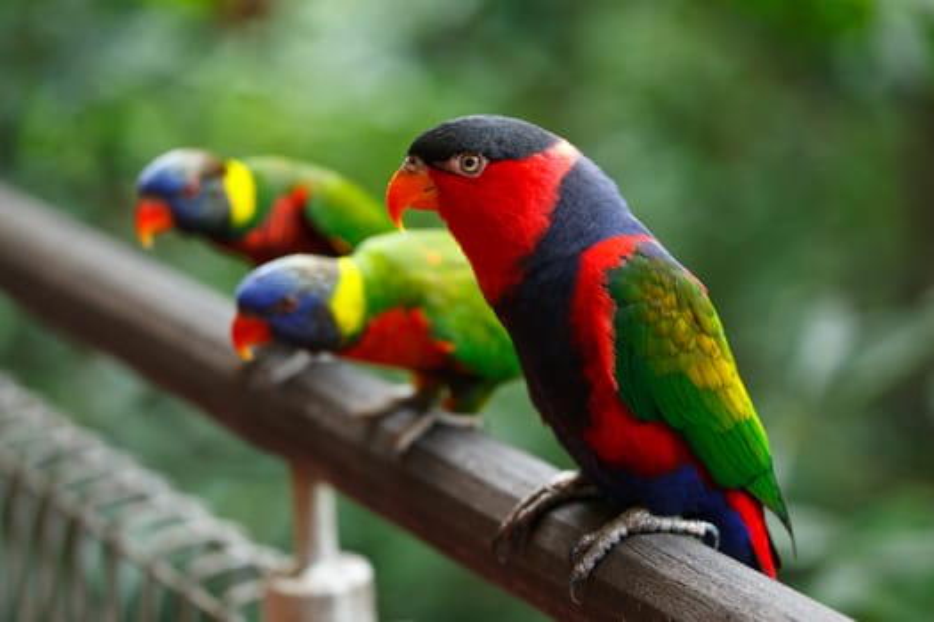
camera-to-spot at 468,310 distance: 106 cm
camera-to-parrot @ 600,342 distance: 88 cm
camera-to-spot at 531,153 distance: 86 cm
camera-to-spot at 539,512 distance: 91 cm
